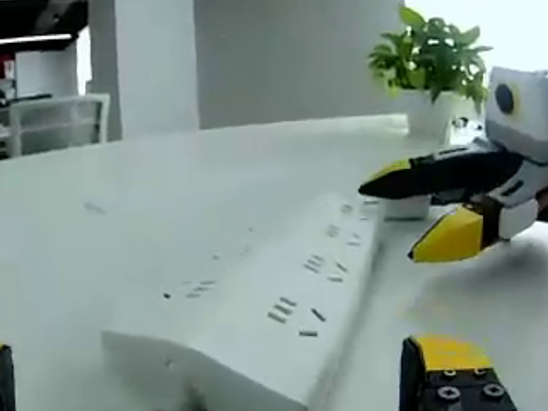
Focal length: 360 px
Query: Okay, how far behind the point at x=347, y=115 does the point at x=238, y=92 sit in metres?
Result: 0.7
Query: Okay, how far behind the point at x=338, y=232 does the point at x=98, y=63 sit in metres?
Result: 2.4
Query: Okay, how far behind the point at x=104, y=137 does the point at x=357, y=77 sit in metres?
Result: 1.0
Query: From this vantage point, how far off is the point at x=72, y=116 in metres?
Result: 1.3
